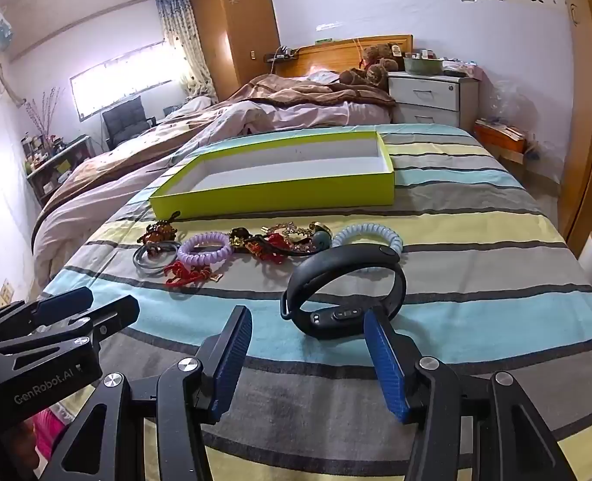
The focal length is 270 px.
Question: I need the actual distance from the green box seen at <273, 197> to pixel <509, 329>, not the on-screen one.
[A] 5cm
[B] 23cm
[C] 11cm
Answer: B

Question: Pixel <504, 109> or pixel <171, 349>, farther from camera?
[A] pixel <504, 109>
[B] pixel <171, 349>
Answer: A

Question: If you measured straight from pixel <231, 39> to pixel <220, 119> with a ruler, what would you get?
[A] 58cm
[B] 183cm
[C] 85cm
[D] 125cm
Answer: B

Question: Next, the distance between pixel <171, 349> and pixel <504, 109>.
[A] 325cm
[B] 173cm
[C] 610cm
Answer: B

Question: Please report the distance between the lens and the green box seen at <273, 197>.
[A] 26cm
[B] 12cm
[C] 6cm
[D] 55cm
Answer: A

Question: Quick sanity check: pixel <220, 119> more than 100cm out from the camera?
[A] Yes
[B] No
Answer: B

